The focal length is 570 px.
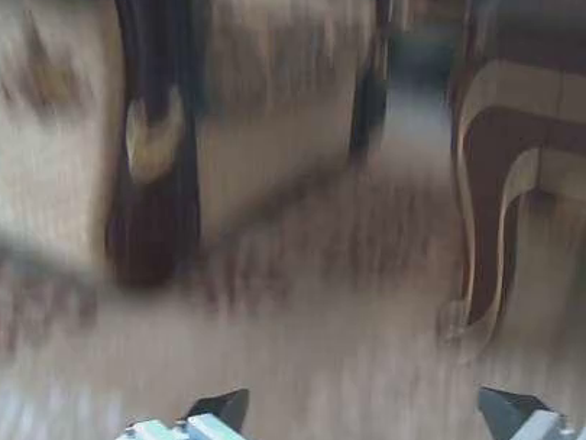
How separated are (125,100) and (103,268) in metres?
0.254

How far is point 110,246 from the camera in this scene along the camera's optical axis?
0.825 metres

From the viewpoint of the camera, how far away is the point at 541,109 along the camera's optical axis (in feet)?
2.006

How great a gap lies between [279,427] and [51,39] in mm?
545

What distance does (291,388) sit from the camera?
74.4 centimetres

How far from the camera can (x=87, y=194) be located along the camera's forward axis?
2.633 ft

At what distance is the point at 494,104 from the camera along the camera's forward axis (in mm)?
647

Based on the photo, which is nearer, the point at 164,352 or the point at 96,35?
the point at 96,35

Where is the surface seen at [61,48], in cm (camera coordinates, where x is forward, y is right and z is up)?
(72.2, -27.5, 20.3)

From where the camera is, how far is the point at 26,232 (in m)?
0.888

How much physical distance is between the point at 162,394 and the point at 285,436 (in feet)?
0.544

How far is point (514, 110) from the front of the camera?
633mm

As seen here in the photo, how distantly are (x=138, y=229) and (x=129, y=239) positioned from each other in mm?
19

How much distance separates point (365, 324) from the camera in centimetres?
88.7

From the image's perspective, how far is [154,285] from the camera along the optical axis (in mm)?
893

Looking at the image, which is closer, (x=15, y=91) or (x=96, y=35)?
(x=96, y=35)

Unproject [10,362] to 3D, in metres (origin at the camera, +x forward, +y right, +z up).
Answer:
(0.746, -0.363, -0.185)

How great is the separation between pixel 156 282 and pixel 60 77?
0.321 m

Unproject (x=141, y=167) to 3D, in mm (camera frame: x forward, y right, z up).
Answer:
(782, -200, 68)
